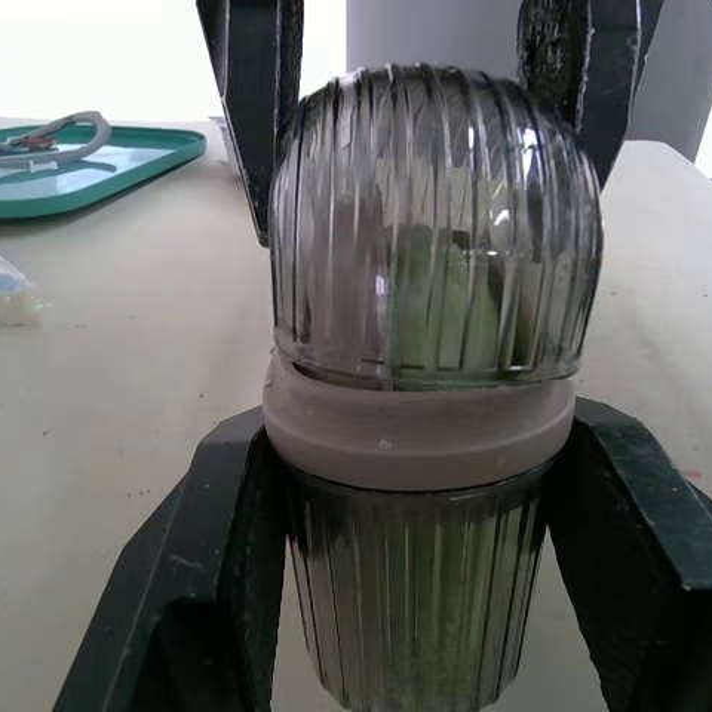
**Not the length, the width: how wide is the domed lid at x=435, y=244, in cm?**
about 3.9 centimeters

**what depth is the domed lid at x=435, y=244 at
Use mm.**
about 61 millimeters

